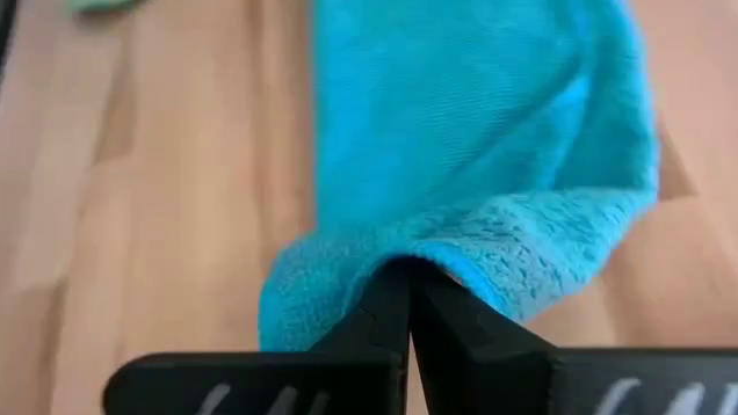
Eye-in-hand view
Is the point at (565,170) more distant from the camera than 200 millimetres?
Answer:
No
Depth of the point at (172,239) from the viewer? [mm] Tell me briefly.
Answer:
Close to 201 millimetres.
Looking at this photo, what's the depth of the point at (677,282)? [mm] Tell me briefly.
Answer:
Around 132 millimetres.
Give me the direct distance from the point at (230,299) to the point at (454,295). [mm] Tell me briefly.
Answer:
Around 135 millimetres.
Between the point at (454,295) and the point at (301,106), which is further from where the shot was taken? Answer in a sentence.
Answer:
It's the point at (301,106).
